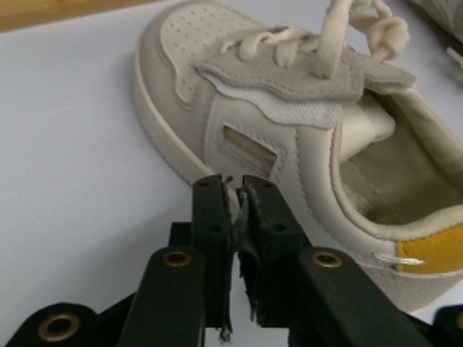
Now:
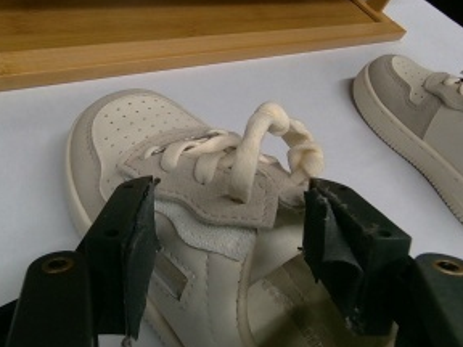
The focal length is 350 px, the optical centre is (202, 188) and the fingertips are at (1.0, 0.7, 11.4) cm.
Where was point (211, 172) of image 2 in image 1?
[292, 55]
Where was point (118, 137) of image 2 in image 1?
[187, 42]
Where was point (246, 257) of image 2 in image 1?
[336, 126]
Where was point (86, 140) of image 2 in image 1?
[155, 49]
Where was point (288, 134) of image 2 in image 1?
[361, 17]
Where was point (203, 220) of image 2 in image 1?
[289, 99]
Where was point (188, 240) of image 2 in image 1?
[276, 118]
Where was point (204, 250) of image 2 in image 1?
[292, 125]
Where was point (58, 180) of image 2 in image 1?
[128, 98]
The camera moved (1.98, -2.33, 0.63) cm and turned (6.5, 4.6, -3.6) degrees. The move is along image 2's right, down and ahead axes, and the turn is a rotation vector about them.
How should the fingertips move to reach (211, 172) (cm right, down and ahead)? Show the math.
Match in image 1: (292, 55)
Lens distortion: small
Without the rotation = (292, 55) rotated by (-6.5, -4.6, 3.6) degrees = (267, 105)
Parallax in y = 105 − 172 = -67 px
Pixels from centre = 105 − 188 = -83 px
Depth = (focal length × move down − pixels from centre × move ahead) / parallax = (350 × (-2.33) − (-83) × 0.63) / (-67) = (-815.5 − (-52.29)) / (-67) = -763.21 / (-67) = 11.4 cm
Right of the camera = (x − centre x) × depth / focal length = (211 − 202) × 11.4 / 350 = 0.3 cm
Down from the camera = (y − centre y) × depth / focal length = (172 − 188) × 11.4 / 350 = -0.5 cm
From the fingertips = (right, down, depth) − fingertips = (0.3, -0.5, 11.4) − (1.0, 0.7, 11.4) = (-0.7, -1.2, 0.0) cm
Between the fingers? maybe
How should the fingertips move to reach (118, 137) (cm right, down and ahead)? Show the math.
Match in image 1: (187, 42)
Lens distortion: small
Without the rotation = (187, 42) rotated by (-6.5, -4.6, 3.6) degrees = (168, 85)
Parallax in y = 85 − 137 = -52 px
Pixels from centre = 85 − 188 = -103 px
Depth = (focal length × move down − pixels from centre × move ahead) / parallax = (350 × (-2.33) − (-103) × 0.63) / (-52) = (-815.5 − (-64.89)) / (-52) = -750.61 / (-52) = 14.4 cm
Right of the camera = (x − centre x) × depth / focal length = (118 − 202) × 14.4 / 350 = -3.5 cm
Down from the camera = (y − centre y) × depth / focal length = (137 − 188) × 14.4 / 350 = -2.1 cm
From the fingertips = (right, down, depth) − fingertips = (-3.5, -2.1, 14.4) − (1.0, 0.7, 11.4) = (-4.5, -2.8, 3.0) cm
Between the fingers? no
